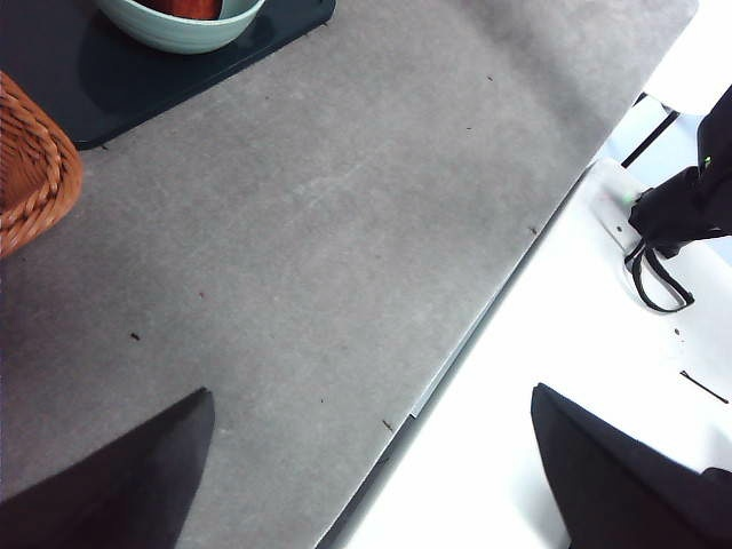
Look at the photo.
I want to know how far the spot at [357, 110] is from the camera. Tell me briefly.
In camera coordinates, the spot at [357, 110] has a depth of 41.7 centimetres.
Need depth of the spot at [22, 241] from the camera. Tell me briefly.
In this image, the depth of the spot at [22, 241] is roughly 23.2 centimetres.
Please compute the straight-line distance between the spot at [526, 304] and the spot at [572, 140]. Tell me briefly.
Straight-line distance, the spot at [526, 304] to the spot at [572, 140]: 20.3 centimetres.
